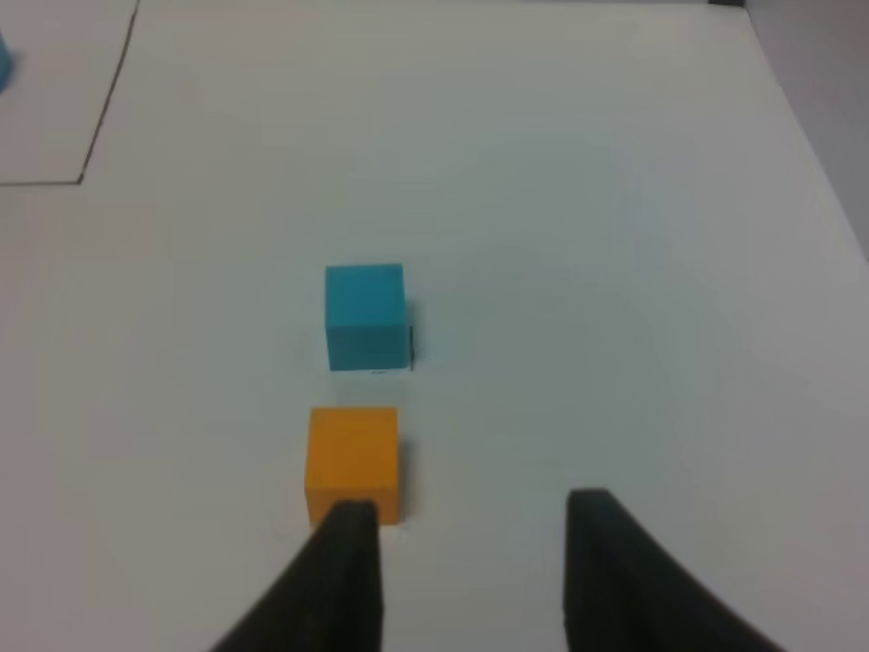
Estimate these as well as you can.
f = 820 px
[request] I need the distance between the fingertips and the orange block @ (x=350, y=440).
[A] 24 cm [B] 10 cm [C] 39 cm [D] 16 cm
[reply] A
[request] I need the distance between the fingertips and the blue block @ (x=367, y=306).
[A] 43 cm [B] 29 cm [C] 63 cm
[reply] B
